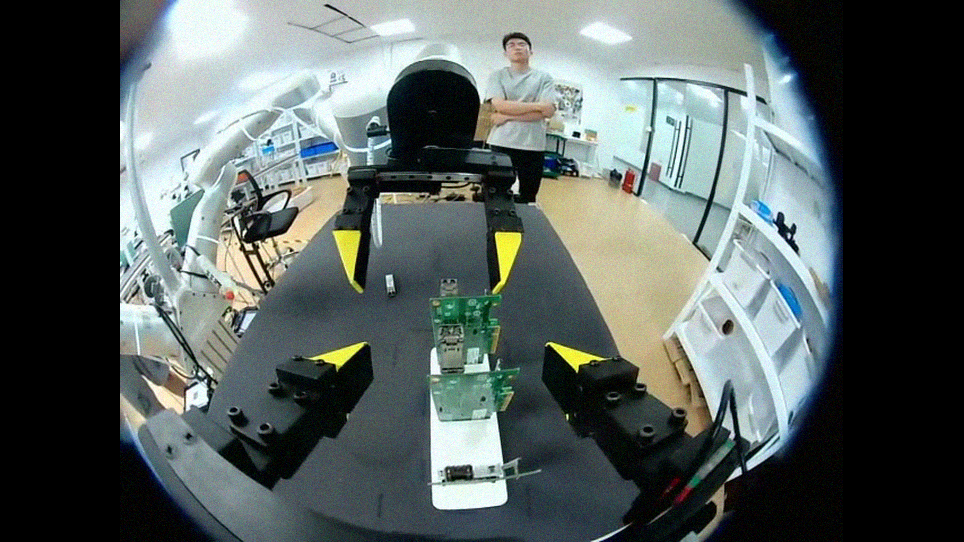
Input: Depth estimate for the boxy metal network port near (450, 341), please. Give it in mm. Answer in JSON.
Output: {"result_mm": 239}
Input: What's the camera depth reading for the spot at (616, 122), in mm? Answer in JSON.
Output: {"result_mm": 3280}
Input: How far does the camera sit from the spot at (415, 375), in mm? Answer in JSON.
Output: {"result_mm": 292}
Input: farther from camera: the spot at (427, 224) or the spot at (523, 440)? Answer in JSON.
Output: {"result": "spot at (427, 224)"}
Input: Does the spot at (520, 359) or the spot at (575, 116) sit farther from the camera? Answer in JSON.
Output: {"result": "spot at (575, 116)"}
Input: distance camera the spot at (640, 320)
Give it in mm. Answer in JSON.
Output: {"result_mm": 1254}
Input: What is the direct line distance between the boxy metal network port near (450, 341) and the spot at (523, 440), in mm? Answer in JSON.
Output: {"result_mm": 152}
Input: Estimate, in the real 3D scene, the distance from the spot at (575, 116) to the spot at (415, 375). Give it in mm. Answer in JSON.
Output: {"result_mm": 4611}
